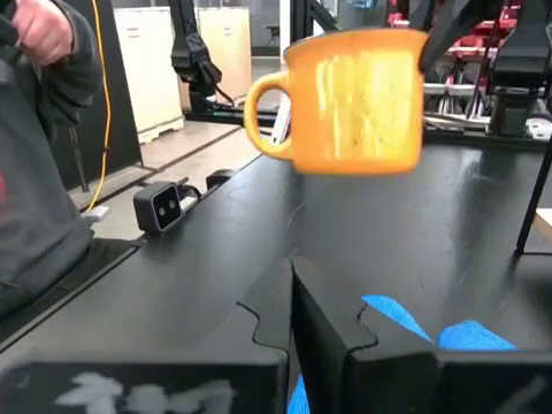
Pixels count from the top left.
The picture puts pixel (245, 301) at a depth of 7.5cm.
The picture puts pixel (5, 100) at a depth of 55.3cm.
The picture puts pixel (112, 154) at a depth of 254.1cm.
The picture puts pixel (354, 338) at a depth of 6.2cm.
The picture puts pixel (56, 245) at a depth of 63.5cm.
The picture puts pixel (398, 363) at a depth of 4.4cm.
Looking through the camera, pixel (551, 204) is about 45.0cm away.
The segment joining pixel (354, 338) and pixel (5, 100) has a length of 68.3cm.
